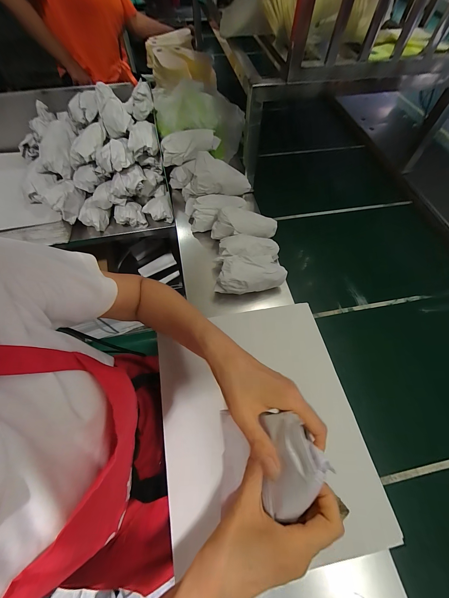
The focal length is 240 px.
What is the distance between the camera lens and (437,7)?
55.1 centimetres

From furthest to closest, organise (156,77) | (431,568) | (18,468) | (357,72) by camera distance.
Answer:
1. (156,77)
2. (357,72)
3. (431,568)
4. (18,468)

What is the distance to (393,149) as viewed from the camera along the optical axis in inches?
36.76

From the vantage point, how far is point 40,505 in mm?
197

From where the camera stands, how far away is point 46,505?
201 millimetres

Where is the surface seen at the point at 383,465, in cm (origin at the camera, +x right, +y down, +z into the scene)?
(27.3, 28.7, 41.7)

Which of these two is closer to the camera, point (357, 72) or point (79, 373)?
point (79, 373)

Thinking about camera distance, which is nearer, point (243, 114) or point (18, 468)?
point (18, 468)

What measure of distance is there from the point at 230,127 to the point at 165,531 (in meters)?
0.966

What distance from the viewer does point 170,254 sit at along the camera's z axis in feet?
3.472

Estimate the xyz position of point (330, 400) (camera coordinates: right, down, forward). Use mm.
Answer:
(172, 165, 394)

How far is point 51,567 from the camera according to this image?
193 millimetres

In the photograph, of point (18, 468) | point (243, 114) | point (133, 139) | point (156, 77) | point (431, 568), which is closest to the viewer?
point (18, 468)

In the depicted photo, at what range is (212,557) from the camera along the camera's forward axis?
0.658 feet

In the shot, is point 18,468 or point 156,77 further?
point 156,77

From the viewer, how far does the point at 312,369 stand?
422mm

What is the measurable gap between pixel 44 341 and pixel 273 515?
260mm

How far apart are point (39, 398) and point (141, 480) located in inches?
10.04

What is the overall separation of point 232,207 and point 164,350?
375 mm

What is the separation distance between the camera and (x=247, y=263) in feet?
1.641

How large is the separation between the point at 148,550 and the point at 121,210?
73.6 cm

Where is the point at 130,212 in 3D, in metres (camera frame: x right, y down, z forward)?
(-0.264, -0.242, 0.681)

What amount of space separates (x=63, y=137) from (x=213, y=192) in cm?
43.1
